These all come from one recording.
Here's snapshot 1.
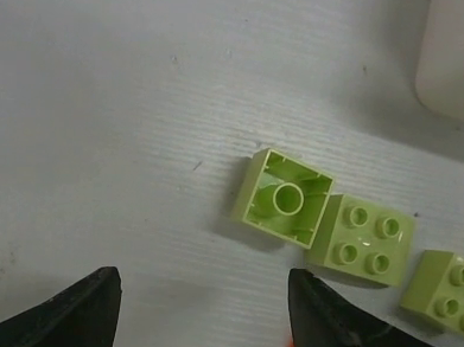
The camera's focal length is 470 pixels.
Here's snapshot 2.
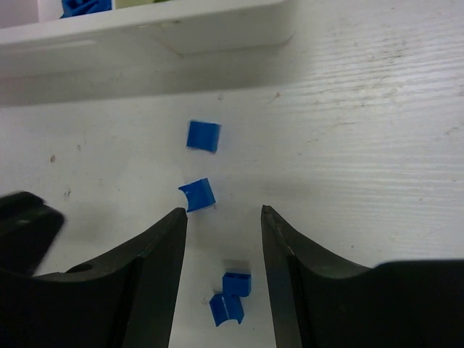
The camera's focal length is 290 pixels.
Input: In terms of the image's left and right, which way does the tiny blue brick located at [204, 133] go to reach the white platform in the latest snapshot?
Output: right
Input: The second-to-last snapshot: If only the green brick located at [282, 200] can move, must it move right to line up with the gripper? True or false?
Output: false
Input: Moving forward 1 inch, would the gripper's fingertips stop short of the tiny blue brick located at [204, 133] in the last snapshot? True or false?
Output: true
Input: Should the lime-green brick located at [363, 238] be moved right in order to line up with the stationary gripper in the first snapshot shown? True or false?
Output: false
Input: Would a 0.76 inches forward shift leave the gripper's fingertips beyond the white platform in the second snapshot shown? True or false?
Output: false
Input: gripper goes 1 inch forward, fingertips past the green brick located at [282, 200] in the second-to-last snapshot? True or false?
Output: false
